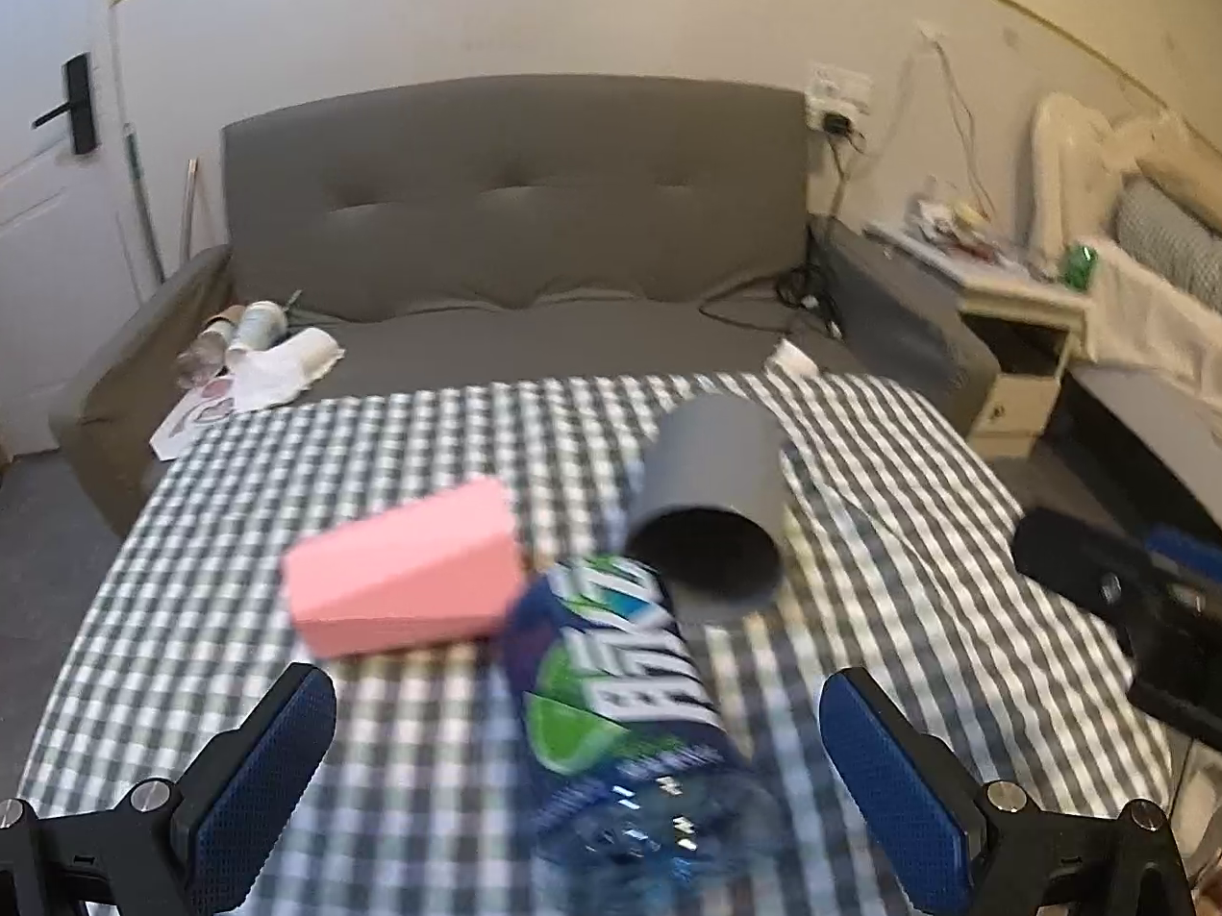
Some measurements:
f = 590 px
Q1. The direction from the blue bottle to the pink block seen at 424,571 in the image: down or up?
A1. up

Q2. Is the width of the pink block seen at 424,571 greater than 4 in?
A2. no

Q3. Compared with the blue bottle, is the grey cup closer to the camera or farther from it?
A3. farther

Q4. To be at the blue bottle, must the pink block seen at 424,571 go farther from the camera or closer to it?
A4. closer

Q5. In the robot's view, is the grey cup narrower than 5.6 in?
A5. yes

Q6. Left or right: which way does the pink block seen at 424,571 travel to reach the blue bottle in this shot?
A6. right

Q7. To get to the grey cup, must the pink block seen at 424,571 move right or left in the picture?
A7. right

